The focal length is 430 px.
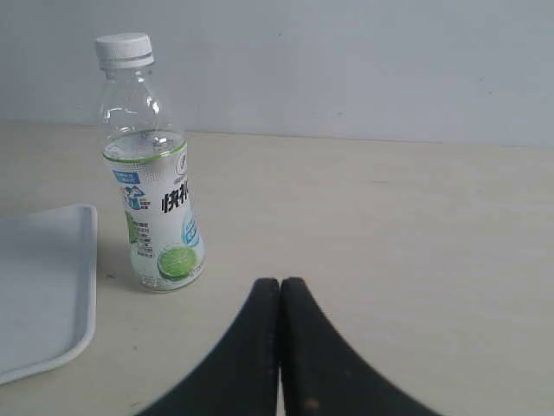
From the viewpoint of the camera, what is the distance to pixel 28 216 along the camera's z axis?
524 mm

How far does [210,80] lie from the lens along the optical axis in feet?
2.314

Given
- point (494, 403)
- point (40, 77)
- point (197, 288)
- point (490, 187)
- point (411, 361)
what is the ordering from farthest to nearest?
point (40, 77)
point (490, 187)
point (197, 288)
point (411, 361)
point (494, 403)

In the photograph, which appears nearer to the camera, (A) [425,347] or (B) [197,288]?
(A) [425,347]

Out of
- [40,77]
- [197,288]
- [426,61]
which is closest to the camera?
[197,288]

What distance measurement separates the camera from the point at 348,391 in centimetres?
6.7

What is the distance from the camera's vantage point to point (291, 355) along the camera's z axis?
8.6cm

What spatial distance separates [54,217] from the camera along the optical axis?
521 mm

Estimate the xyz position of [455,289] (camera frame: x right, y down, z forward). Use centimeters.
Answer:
(16.3, 8.9, 39.0)

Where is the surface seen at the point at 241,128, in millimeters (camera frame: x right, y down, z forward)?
(-59, -109, 738)

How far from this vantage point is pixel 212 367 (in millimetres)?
74

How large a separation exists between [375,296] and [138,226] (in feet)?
0.704

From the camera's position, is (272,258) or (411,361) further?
(272,258)

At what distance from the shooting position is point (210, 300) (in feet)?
1.285

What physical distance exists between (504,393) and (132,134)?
1.041ft

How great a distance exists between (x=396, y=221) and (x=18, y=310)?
1.278 feet

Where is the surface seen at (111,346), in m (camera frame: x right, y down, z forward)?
(-0.135, 0.127, 0.353)

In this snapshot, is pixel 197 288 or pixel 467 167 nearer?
pixel 197 288

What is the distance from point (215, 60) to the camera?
684mm

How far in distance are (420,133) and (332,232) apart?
277 mm

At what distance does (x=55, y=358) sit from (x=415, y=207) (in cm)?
39.5

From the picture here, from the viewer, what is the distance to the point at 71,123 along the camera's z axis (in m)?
0.806

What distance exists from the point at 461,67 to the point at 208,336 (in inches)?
19.11
